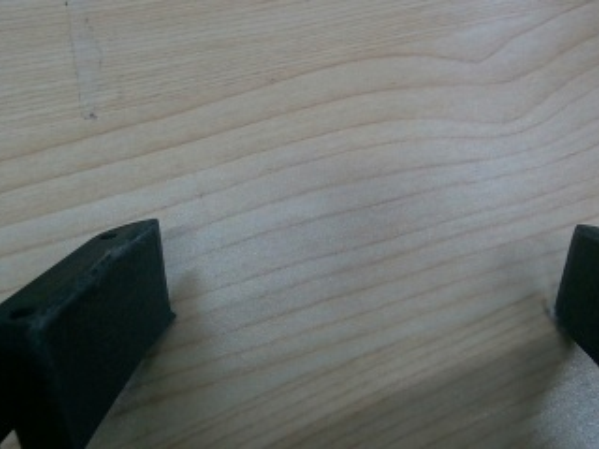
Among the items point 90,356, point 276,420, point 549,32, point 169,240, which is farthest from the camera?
point 549,32

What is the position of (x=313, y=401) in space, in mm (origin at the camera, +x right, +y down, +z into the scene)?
(3, 40, 92)

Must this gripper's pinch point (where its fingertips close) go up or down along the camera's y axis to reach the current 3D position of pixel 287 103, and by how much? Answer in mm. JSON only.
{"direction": "up", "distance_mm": 46}

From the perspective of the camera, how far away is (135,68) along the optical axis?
5.38 inches

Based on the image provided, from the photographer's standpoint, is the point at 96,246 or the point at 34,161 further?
the point at 34,161

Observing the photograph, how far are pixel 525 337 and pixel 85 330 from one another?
0.306 feet

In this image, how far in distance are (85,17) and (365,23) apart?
99 millimetres

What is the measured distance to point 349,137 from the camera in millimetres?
122

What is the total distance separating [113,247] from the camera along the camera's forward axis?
7.4 centimetres

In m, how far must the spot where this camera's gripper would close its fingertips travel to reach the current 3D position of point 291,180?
0.028

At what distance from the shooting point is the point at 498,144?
11.8 centimetres

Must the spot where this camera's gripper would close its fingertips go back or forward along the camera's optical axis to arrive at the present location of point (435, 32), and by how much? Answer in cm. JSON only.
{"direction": "forward", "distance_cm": 2.6}

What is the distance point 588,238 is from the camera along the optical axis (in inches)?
2.97

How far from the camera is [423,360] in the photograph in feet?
0.308

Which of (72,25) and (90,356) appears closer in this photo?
(90,356)

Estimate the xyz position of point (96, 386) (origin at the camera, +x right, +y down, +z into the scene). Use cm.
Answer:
(-3.2, 2.6, 6.6)

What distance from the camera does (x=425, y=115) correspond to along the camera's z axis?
0.124 meters

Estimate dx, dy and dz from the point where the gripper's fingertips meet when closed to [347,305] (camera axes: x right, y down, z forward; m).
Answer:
(-0.005, 0.013, -0.012)

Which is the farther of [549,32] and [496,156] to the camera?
[549,32]

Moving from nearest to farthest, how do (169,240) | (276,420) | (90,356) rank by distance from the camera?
(90,356)
(276,420)
(169,240)

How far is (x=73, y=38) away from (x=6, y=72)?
24 millimetres

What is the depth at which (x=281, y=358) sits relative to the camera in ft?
0.315

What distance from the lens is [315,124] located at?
0.408 ft

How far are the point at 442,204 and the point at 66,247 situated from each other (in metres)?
0.102

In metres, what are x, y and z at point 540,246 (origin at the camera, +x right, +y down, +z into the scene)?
(0.064, 0.006, 0.104)

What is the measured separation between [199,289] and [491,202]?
0.082 m

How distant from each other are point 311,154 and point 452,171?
1.62 inches
